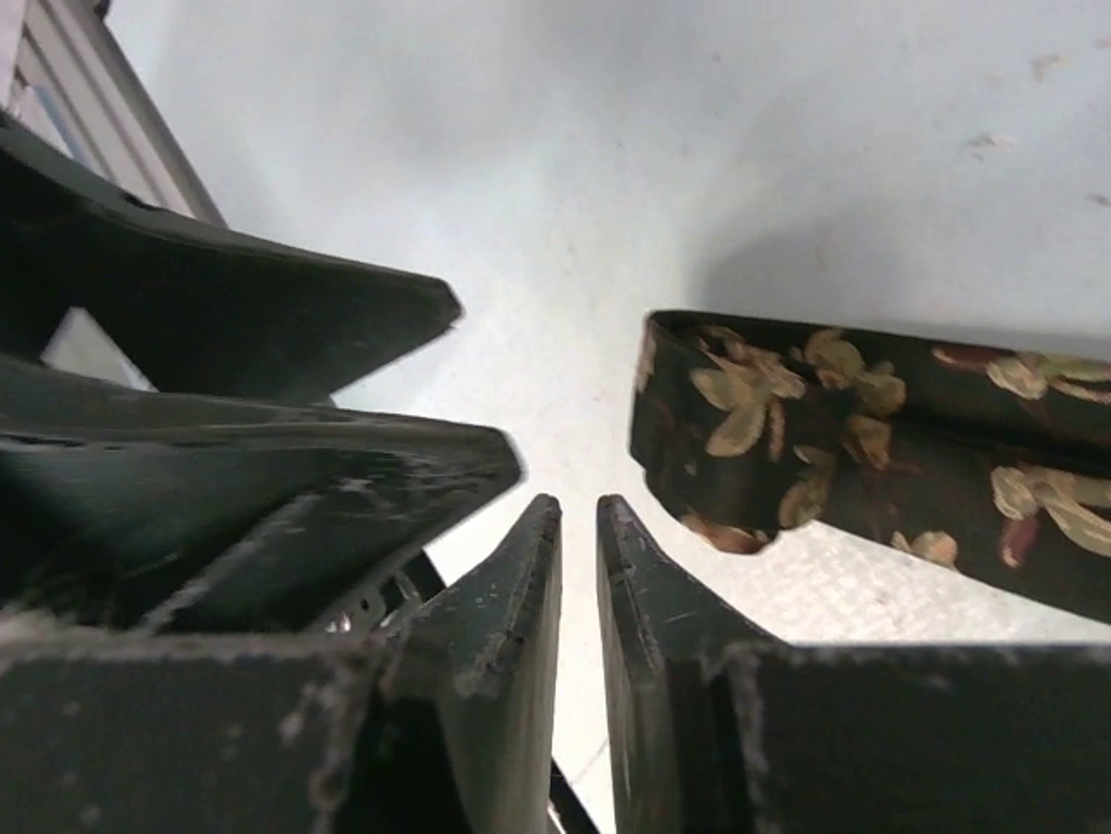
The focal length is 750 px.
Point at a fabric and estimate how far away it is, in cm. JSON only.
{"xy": [1091, 482], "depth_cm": 16.1}
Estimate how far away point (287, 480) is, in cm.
12.5
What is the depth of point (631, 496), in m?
0.25
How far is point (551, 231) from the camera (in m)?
0.25
